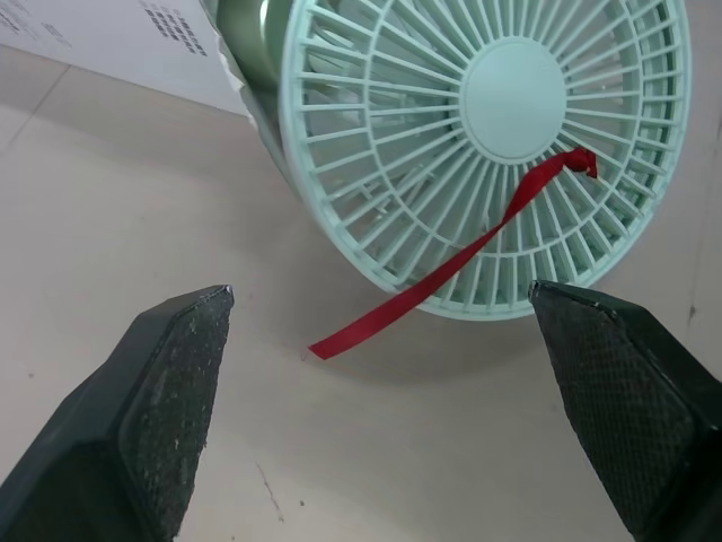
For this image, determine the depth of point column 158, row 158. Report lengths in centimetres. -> 23.4 cm.
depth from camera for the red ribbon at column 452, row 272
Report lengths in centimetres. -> 13.1 cm.
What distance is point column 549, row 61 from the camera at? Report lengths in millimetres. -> 127 mm.
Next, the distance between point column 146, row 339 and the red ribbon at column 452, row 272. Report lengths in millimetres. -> 89 mm.
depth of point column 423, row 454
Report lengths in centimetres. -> 16.5 cm.
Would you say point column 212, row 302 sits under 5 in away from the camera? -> Yep.
